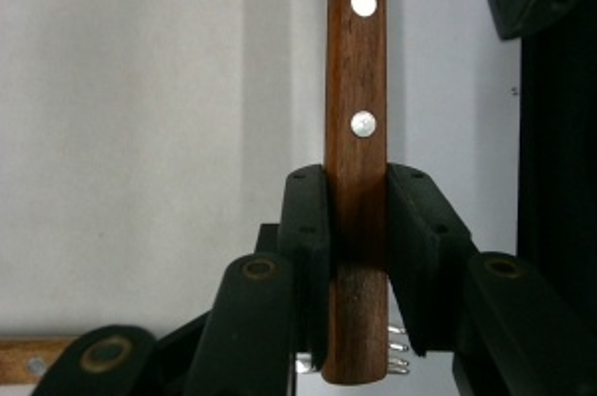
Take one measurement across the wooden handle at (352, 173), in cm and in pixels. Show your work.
Actual size ≈ 1.2 cm
Endpoints: (325, 173), (385, 173)
Size in the image = 385 - 325 = 60 px
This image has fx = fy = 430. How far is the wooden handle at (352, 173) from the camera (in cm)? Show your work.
Distance from the camera = focal length · actual size / size in the image = 430 · 1.2 / 60 = 8.6 cm
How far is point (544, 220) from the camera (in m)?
0.191
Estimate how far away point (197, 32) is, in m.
0.144
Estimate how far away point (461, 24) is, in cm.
14.8
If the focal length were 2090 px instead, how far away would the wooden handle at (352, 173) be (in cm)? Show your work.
Distance from the camera = focal length · actual size / size in the image = 2090 · 1.2 / 60 = 41.8 cm
